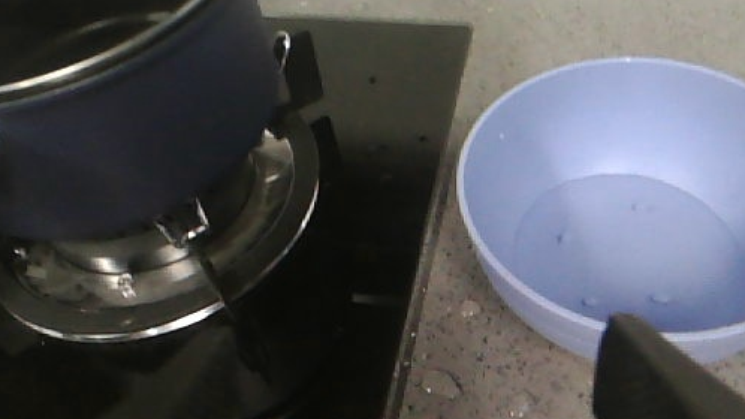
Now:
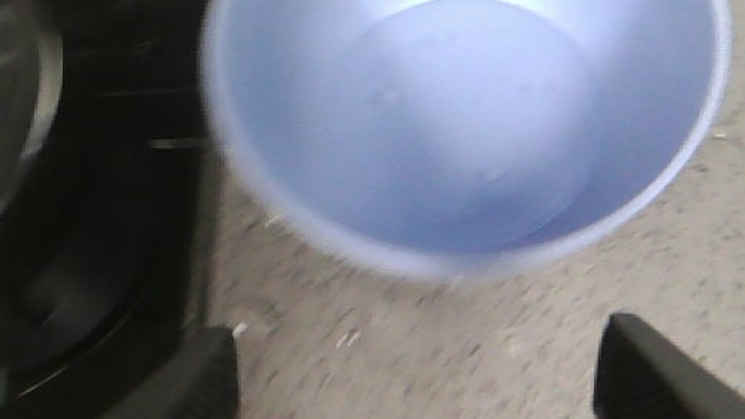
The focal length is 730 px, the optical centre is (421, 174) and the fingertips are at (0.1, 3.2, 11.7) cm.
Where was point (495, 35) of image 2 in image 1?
[655, 204]
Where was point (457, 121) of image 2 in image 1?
[621, 263]
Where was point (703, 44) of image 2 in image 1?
out of view
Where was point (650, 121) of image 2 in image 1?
out of view
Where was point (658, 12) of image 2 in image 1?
out of view
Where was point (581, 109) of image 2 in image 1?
[724, 268]
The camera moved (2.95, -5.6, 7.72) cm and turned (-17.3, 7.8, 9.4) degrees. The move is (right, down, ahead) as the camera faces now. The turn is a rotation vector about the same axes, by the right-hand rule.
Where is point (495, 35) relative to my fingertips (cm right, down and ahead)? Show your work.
Same point in image 1: (655, 204)
Lens distortion: small
Without the rotation = (655, 204) rotated by (17.3, -7.8, -9.4) degrees = (540, -49)
Disparity in y = -49 - 35 = -84 px
Pixels from centre = -49 - 174 = -223 px
Depth = (focal length · move down - pixels from centre · move ahead) / disparity = (730 · (-5.6) - (-223) · 7.72) / (-84) = (-4088 - (-1721.56)) / (-84) = -2366.44 / (-84) = 28.2 cm
Right of the camera = (x - centre x) · depth / focal length = (495 - 421) · 28.2 / 730 = 2.9 cm
Down from the camera = (y - centre y) · depth / focal length = (35 - 174) · 28.2 / 730 = -5.4 cm
From the fingertips = (right, down, depth) - fingertips = (2.9, -5.4, 28.2) - (0.1, 3.2, 11.7) = (2.8, -8.6, 16.5) cm
Between the fingers? no
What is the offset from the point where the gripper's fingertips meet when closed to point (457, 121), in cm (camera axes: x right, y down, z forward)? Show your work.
Same point in image 1: (621, 263)
Lens distortion: small
Without the rotation = (621, 263) rotated by (17.3, -7.8, -9.4) degrees = (513, 16)
Disparity in y = 16 - 121 = -105 px
Pixels from centre = 16 - 174 = -158 px
Depth = (focal length · move down - pixels from centre · move ahead) / disparity = (730 · (-5.6) - (-158) · 7.72) / (-105) = (-4088 - (-1219.76)) / (-105) = -2868.24 / (-105) = 27.3 cm
Right of the camera = (x - centre x) · depth / focal length = (457 - 421) · 27.3 / 730 = 1.3 cm
Down from the camera = (y - centre y) · depth / focal length = (121 - 174) · 27.3 / 730 = -2.0 cm
From the fingertips = (right, down, depth) - fingertips = (1.3, -2.0, 27.3) - (0.1, 3.2, 11.7) = (1.2, -5.2, 15.6) cm
Between the fingers? no
